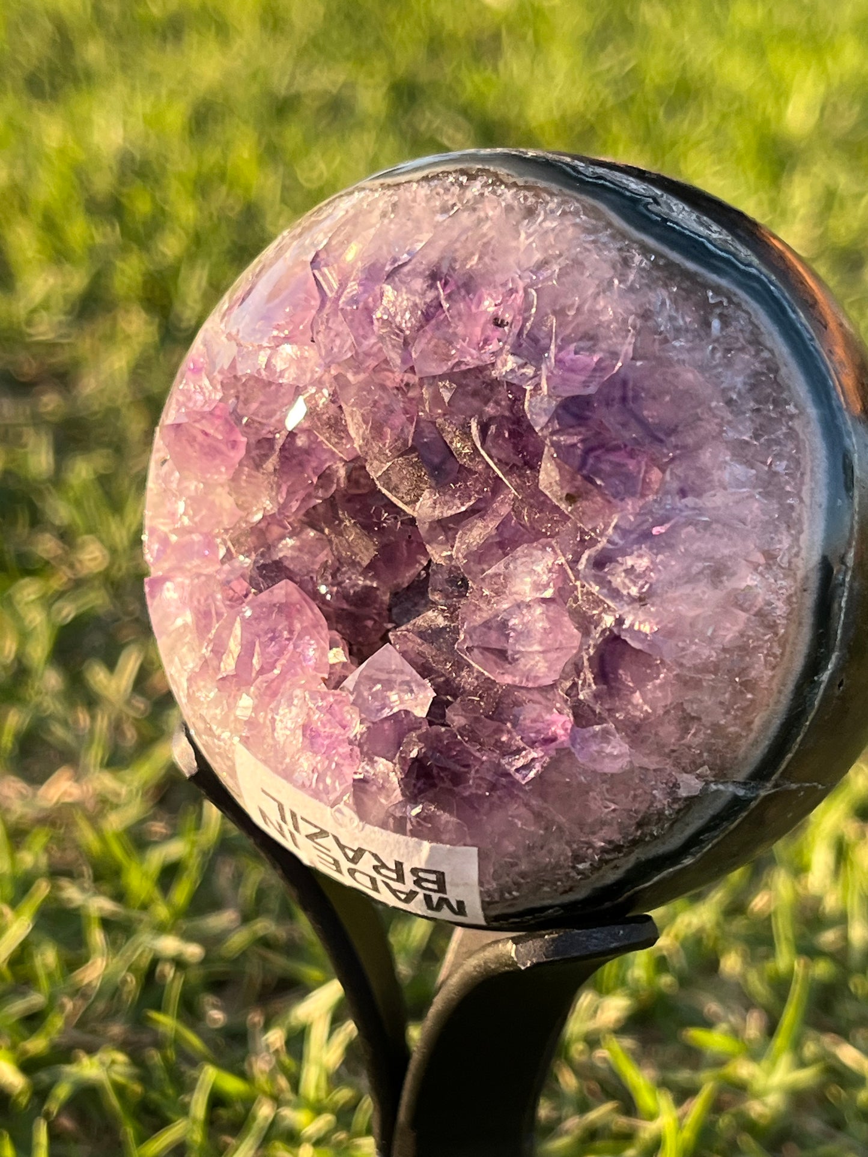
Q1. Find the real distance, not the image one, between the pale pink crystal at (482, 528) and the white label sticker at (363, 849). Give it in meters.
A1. Roughly 0.038 m

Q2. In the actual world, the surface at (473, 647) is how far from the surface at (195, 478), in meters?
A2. Roughly 0.040 m

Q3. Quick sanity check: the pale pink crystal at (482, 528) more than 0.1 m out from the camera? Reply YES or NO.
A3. YES

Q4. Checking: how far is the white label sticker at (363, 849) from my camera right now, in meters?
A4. Roughly 0.184 m

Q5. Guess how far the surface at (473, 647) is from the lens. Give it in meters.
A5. Roughly 0.175 m

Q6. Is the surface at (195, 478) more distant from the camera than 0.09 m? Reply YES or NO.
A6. YES

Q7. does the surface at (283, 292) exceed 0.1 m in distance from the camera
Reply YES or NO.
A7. YES

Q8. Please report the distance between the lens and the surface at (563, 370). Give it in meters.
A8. Roughly 0.170 m

